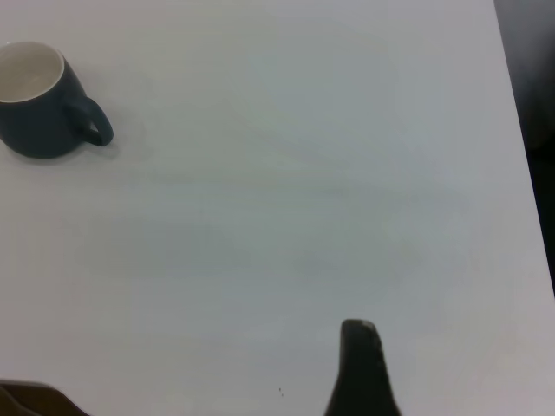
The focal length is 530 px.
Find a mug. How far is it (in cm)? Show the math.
Position in the image: (48, 116)
Opposite edges: (56, 49), (56, 156)
Size in pixels = 156 - 49 = 107 px
True size ~ 11.0 cm
Depth = focal length * true size / size in pixels = 530 * 11.0 / 107 = 54.5 cm
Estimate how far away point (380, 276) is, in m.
0.501
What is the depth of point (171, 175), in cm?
55.2
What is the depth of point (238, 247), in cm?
51.3
